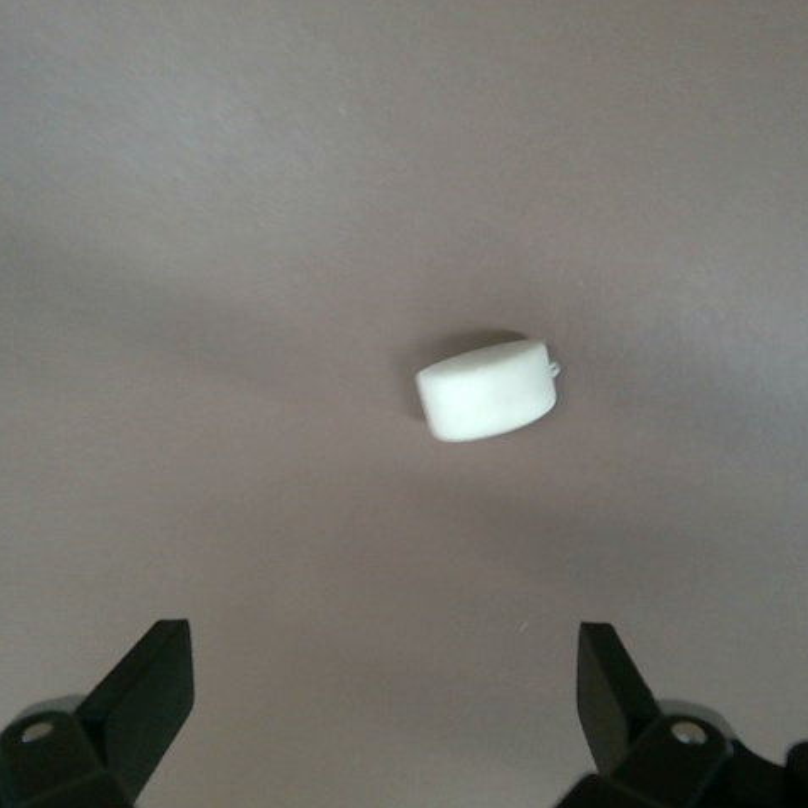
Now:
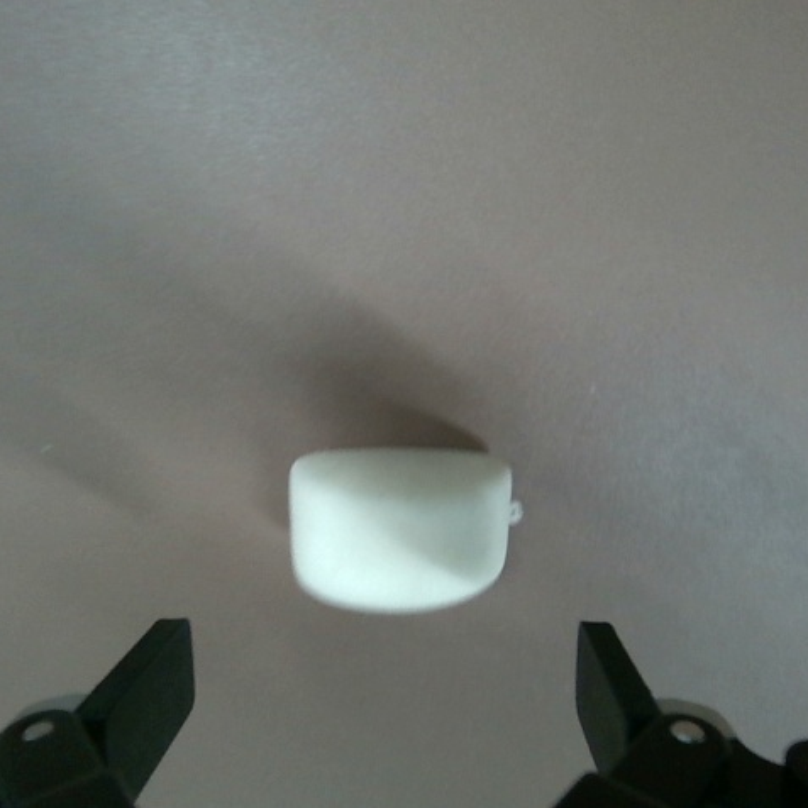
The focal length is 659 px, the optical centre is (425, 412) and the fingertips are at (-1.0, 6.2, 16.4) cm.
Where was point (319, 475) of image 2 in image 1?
[434, 374]
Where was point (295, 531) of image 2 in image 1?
[428, 409]
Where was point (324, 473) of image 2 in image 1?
[436, 372]
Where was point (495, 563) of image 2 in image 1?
[548, 397]
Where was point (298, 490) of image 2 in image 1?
[423, 386]
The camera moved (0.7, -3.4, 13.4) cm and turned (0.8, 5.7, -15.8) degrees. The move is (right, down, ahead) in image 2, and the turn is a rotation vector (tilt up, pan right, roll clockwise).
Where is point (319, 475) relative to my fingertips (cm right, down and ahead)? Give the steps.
Same point in image 1: (434, 374)
Lens distortion: small
Corrected for the turn = (434, 374) rotated by (-0.8, -5.7, 15.8) degrees = (378, 378)
Disparity in y = 378 - 475 = -97 px
Pixels from centre = 378 - 412 = -34 px
Depth = (focal length * move down - pixels from centre * move ahead) / disparity = (659 * (-3.4) - (-34) * 13.4) / (-97) = (-2240.6 - (-455.6)) / (-97) = -1785 / (-97) = 18.4 cm
Right of the camera = (x - centre x) * depth / focal length = (319 - 425) * 18.4 / 659 = -3.0 cm
Down from the camera = (y - centre y) * depth / focal length = (475 - 412) * 18.4 / 659 = 1.8 cm
Offset = (right, down, depth) - fingertips = (-3.0, 1.8, 18.4) - (-1.0, 6.2, 16.4) = (-2.0, -4.4, 2.0) cm
Between the fingers? no
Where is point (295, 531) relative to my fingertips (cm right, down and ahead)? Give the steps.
Same point in image 1: (428, 409)
Lens distortion: small
Corrected for the turn = (428, 409) rotated by (-0.8, -5.7, 15.8) degrees = (363, 410)
Disparity in y = 410 - 531 = -121 px
Pixels from centre = 410 - 412 = -2 px
Depth = (focal length * move down - pixels from centre * move ahead) / disparity = (659 * (-3.4) - (-2) * 13.4) / (-121) = (-2240.6 - (-26.8)) / (-121) = -2213.8 / (-121) = 18.3 cm
Right of the camera = (x - centre x) * depth / focal length = (295 - 425) * 18.3 / 659 = -3.6 cm
Down from the camera = (y - centre y) * depth / focal length = (531 - 412) * 18.3 / 659 = 3.3 cm
Offset = (right, down, depth) - fingertips = (-3.6, 3.3, 18.3) - (-1.0, 6.2, 16.4) = (-2.6, -2.9, 1.9) cm
Between the fingers? no
